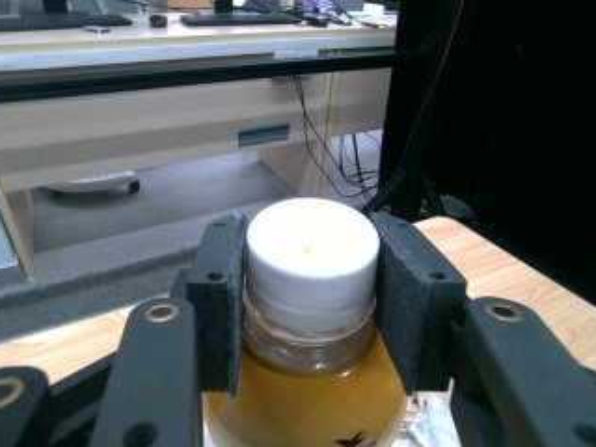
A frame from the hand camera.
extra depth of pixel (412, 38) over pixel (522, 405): 1.263 m
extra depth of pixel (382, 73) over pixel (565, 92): 0.392 m
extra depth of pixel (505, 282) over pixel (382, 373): 0.445 m
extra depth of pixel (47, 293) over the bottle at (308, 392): 1.188 m
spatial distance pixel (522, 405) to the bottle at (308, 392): 0.039 m
